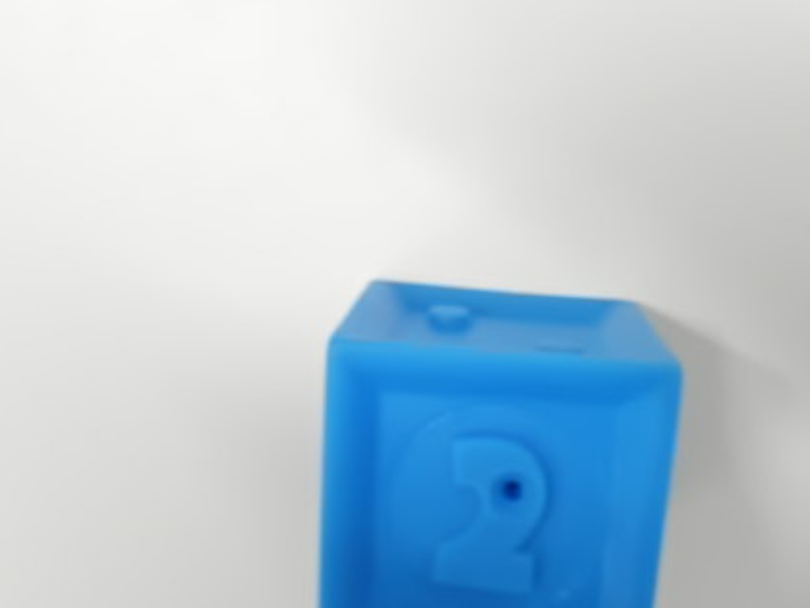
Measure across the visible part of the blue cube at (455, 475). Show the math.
True size ≈ 5.3 cm
Edge pixels: (326, 466), (667, 492)
Size in pixels = √((667 - 326)² + (492 - 466)²) = 342 px
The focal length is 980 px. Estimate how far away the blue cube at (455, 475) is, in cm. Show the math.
Distance = focal length × true size / size in pixels = 980 × 5.3 / 342 = 15.2 cm
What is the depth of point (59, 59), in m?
0.184
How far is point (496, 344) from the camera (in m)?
0.159
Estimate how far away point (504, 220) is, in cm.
19.2
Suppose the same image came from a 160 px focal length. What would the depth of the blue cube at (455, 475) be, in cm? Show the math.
Distance = focal length × true size / size in pixels = 160 × 5.3 / 342 = 2.5 cm
